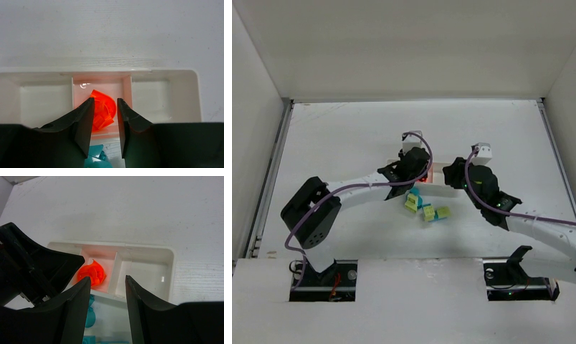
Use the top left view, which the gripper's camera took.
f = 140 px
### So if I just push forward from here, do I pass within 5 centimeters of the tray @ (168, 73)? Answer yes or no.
No.

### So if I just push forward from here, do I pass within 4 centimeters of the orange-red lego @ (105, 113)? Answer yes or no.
No.

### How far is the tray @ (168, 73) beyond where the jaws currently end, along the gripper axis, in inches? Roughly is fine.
Still 3 inches.

